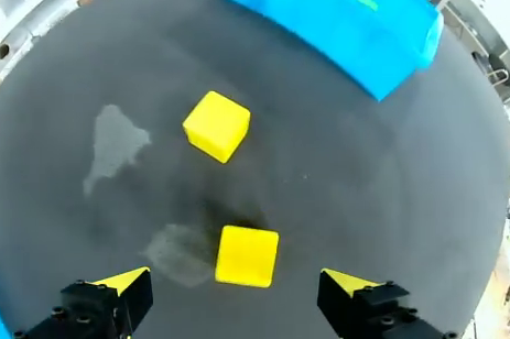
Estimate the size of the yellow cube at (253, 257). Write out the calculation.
True size ~ 3.1 cm
Endpoints: (218, 252), (275, 261)
Size in the image = sqrt((275 - 218)**2 + (261 - 252)**2) = 58 px
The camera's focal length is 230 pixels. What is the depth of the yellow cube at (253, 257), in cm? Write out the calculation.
Distance = focal length * true size / size in the image = 230 * 3.1 / 58 = 12.3 cm
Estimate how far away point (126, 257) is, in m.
0.15
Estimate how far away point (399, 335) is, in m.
0.05
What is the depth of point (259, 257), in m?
0.12
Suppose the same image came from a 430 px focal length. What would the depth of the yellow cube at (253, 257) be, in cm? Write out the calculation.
Distance = focal length * true size / size in the image = 430 * 3.1 / 58 = 23.0 cm
